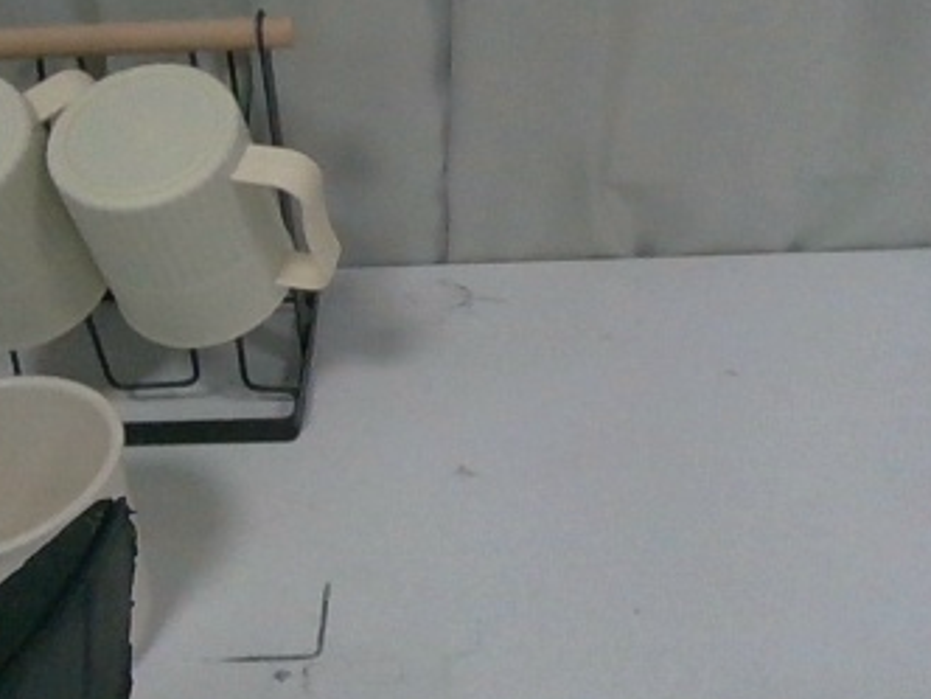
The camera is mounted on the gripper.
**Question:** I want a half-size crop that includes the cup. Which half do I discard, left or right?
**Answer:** right

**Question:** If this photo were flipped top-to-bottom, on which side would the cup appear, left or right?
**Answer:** left

